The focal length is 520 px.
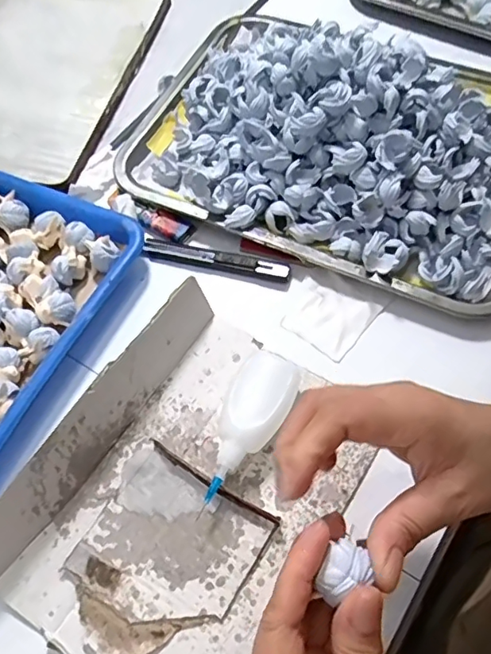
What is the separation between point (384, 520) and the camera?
0.22m

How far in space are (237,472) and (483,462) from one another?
16.8 cm

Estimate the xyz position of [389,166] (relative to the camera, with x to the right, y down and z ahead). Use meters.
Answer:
(0.107, -0.117, 0.392)

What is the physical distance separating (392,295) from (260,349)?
10.8cm

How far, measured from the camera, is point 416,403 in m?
0.23

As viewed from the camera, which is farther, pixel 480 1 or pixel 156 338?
pixel 480 1

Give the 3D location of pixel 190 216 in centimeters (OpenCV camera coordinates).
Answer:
(-4.5, -8.9, 43.8)

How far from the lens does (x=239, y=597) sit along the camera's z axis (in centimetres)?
30.5

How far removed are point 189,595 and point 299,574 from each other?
0.13 meters

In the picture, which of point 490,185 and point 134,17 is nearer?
point 490,185

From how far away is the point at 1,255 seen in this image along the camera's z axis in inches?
16.58

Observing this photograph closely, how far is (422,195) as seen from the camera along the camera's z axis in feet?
1.30

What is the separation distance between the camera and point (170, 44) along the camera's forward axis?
55.2 cm

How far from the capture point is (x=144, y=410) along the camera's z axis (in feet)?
1.20

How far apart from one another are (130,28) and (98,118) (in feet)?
0.38

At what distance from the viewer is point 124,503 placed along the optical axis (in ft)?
1.09

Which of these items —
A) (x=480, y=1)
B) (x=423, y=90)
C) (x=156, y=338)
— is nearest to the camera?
(x=156, y=338)

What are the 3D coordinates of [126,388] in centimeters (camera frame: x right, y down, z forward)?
(-7.9, 4.1, 34.7)

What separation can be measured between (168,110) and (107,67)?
8.7 cm

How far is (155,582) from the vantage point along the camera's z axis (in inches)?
12.18

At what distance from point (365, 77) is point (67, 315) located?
0.28 metres

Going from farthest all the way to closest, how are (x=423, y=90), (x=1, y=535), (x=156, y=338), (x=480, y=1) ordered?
(x=480, y=1) → (x=423, y=90) → (x=156, y=338) → (x=1, y=535)

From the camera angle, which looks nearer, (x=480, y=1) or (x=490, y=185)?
(x=490, y=185)
